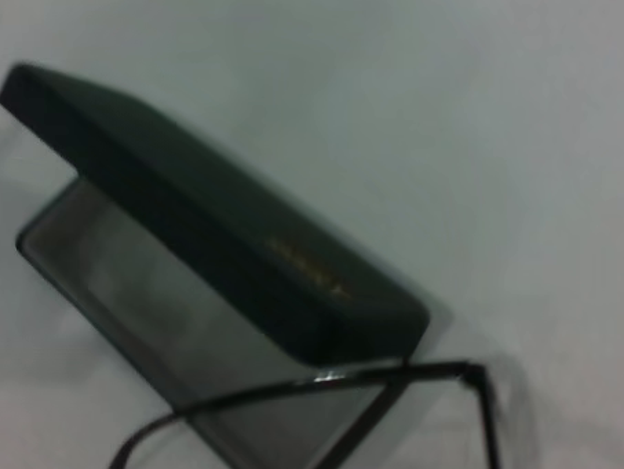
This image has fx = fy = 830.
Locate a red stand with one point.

Not visible.

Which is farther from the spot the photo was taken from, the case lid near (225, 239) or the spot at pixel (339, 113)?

spot at pixel (339, 113)

